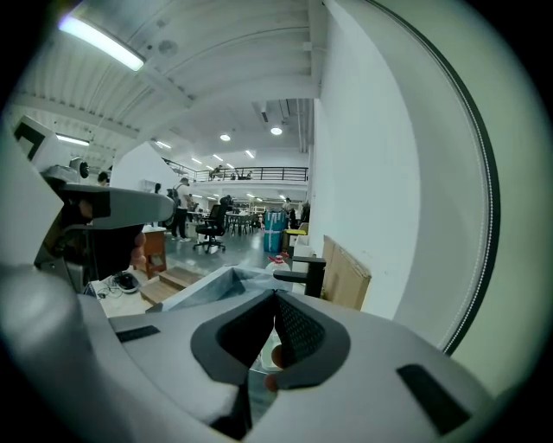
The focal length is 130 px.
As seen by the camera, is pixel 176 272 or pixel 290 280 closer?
pixel 290 280

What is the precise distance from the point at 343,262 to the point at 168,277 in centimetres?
212.0

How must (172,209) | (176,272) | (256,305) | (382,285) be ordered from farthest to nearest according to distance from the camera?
(176,272) > (382,285) > (172,209) > (256,305)

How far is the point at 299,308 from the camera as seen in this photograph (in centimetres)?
7.6

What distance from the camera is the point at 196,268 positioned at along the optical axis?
1.821 m

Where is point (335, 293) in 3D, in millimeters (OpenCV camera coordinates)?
(194, 236, 376)

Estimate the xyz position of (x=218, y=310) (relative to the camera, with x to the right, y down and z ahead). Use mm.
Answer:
(-37, 55, 68)

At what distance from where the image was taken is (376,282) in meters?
0.198

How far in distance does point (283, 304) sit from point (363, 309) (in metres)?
0.248

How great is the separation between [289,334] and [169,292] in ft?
6.224

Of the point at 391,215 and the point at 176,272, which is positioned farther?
the point at 176,272

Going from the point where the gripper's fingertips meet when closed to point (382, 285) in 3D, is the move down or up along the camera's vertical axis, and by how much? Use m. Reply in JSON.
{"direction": "down", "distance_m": 0.057}

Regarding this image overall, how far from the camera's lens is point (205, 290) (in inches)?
18.08

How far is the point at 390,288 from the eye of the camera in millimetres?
152

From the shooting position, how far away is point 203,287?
1.482 ft

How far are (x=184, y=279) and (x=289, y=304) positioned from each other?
2.018 meters

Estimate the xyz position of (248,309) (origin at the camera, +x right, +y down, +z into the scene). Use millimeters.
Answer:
(-19, 56, 74)

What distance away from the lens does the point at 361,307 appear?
222mm

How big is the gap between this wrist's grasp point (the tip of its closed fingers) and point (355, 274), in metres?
0.256

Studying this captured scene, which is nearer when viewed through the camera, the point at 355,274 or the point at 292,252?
the point at 355,274

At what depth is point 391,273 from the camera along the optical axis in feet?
0.525

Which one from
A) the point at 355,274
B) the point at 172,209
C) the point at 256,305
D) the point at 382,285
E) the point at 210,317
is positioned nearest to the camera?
the point at 210,317

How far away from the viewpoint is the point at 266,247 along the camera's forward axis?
2935 millimetres

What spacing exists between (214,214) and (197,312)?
9.971ft

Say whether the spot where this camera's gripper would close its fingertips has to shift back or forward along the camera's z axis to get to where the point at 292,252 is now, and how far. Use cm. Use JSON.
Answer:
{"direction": "forward", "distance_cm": 244.9}

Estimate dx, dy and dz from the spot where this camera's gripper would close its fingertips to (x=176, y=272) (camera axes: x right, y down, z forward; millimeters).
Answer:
(-1514, 698, 1493)

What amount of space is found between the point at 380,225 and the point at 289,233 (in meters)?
2.396
